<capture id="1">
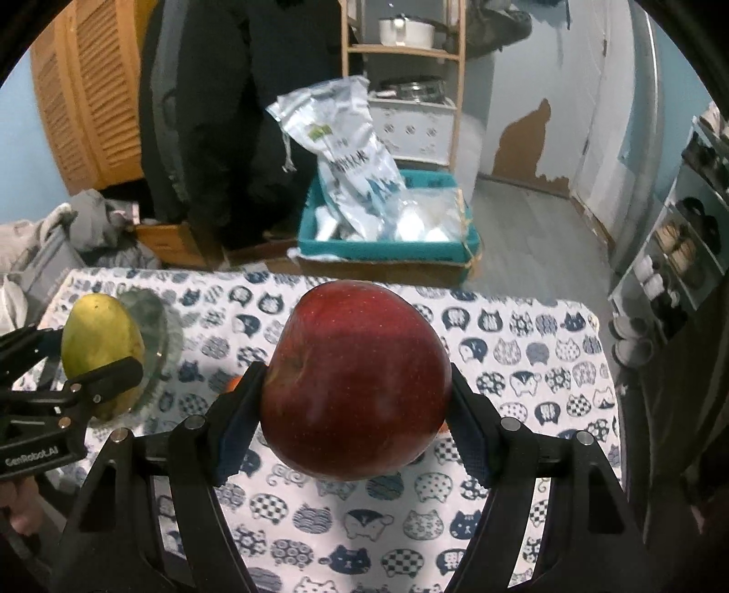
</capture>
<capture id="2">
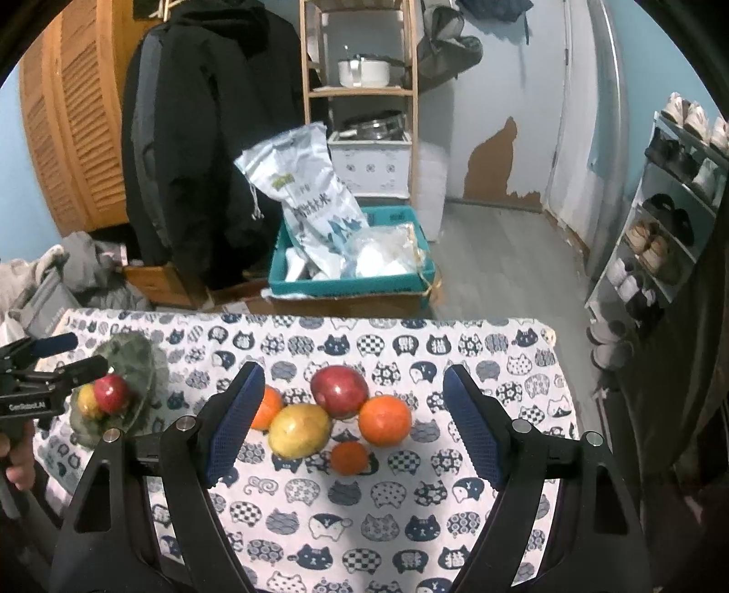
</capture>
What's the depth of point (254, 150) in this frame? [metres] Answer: Approximately 0.496 metres
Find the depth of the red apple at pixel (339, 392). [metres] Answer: Approximately 0.321 metres
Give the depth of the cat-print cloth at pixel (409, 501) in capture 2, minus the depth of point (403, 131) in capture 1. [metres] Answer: -0.351 metres
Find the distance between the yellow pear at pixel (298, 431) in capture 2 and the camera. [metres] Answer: Approximately 0.284 metres
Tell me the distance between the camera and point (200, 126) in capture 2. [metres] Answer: Approximately 0.481 metres
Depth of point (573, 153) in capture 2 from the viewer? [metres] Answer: Approximately 1.090 metres
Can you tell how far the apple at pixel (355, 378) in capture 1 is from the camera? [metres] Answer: Approximately 0.077 metres
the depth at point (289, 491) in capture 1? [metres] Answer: Approximately 0.242 metres
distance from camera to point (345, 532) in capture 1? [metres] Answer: Approximately 0.209 metres
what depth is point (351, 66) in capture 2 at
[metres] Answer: Approximately 0.561 metres
